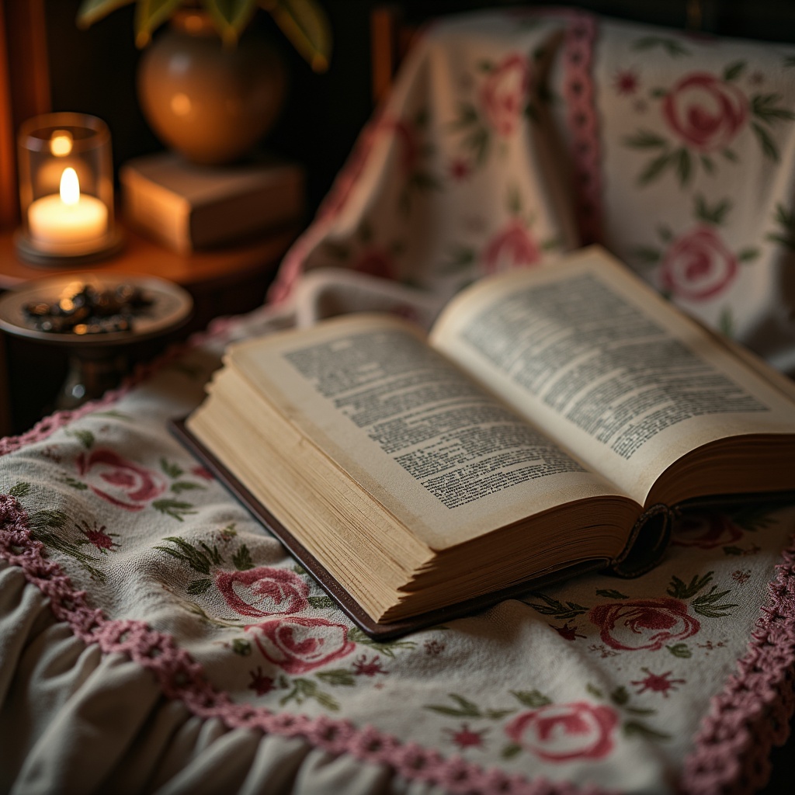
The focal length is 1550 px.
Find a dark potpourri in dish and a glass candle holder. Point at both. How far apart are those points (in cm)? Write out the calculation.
Dark potpourri in dish: pixel (89, 310), depth: about 110.4 cm
Glass candle holder: pixel (65, 189), depth: about 125.6 cm
Difference in the image plane: about 11.7 cm
Depth difference = 125.6 - 110.4 = 15.2 cm
Total distance = sqrt(difference in the image plane^2 + depth difference^2) = sqrt(11.7^2 + 15.2^2) = 19.2 cm
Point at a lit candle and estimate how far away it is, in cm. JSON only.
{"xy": [67, 220], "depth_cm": 127.2}
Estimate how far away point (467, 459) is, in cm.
95.9
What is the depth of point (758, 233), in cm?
117.8
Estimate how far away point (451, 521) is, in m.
0.91
